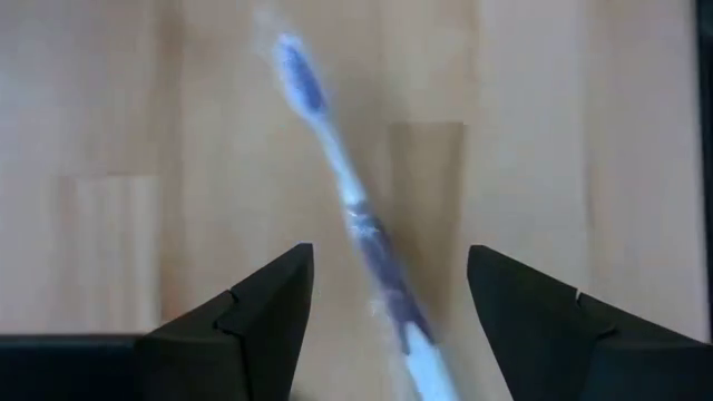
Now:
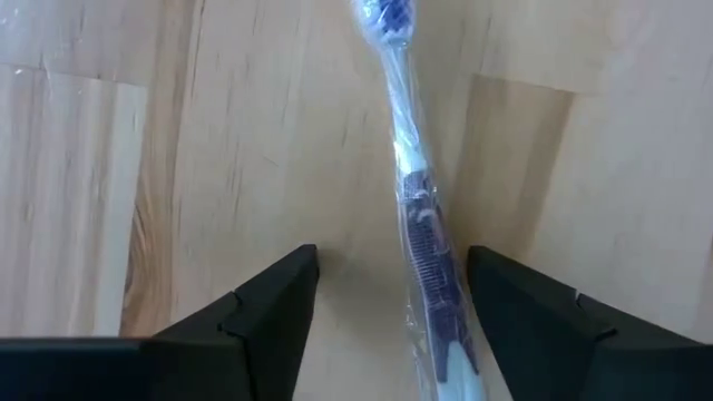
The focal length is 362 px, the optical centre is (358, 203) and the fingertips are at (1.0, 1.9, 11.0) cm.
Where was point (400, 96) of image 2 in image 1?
[335, 154]
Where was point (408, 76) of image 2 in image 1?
[337, 140]
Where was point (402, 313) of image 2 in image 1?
[366, 306]
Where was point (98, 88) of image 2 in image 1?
[118, 183]
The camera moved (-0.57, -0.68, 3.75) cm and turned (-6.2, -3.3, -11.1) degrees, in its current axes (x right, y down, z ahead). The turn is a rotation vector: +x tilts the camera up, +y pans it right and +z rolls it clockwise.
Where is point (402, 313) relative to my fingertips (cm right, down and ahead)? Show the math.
Same point in image 1: (366, 306)
Lens distortion: small
With the camera's turn undone = (366, 306) rotated by (6.2, 3.3, 11.1) degrees = (371, 267)
Disparity in y = 267 - 313 = -46 px
Pixels from centre = 267 - 203 = 64 px
Depth = (focal length · move down - pixels from centre · move ahead) / disparity = (362 · (-0.68) - 64 · 3.75) / (-46) = (-246.16 - 240) / (-46) = -486.16 / (-46) = 10.6 cm
Right of the camera = (x - centre x) · depth / focal length = (402 - 358) · 10.6 / 362 = 1.3 cm
Down from the camera = (y - centre y) · depth / focal length = (313 - 203) · 10.6 / 362 = 3.2 cm
Offset = (right, down, depth) - fingertips = (1.3, 3.2, 10.6) - (1.0, 1.9, 11.0) = (0.3, 1.3, -0.4) cm
Is that point where the fingertips would close? maybe
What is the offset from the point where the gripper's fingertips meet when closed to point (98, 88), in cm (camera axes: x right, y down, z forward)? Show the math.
Same point in image 1: (118, 183)
Lens distortion: small
With the camera's turn undone = (118, 183) rotated by (6.2, 3.3, 11.1) degrees = (155, 102)
Disparity in x = 155 - 98 = 57 px
Pixels from centre = 155 - 358 = -203 px
Depth = (focal length · move right - pixels from centre · move ahead) / disparity = (362 · (-0.57) - (-203) · 3.75) / 57 = (-206.34 - (-761.25)) / 57 = 554.91 / 57 = 9.7 cm
Right of the camera = (x - centre x) · depth / focal length = (98 - 358) · 9.7 / 362 = -7.0 cm
Down from the camera = (y - centre y) · depth / focal length = (88 - 203) · 9.7 / 362 = -3.1 cm
Offset = (right, down, depth) - fingertips = (-7.0, -3.1, 9.7) - (1.0, 1.9, 11.0) = (-8.0, -5.0, -1.3) cm
Is that point where the fingertips would close? no
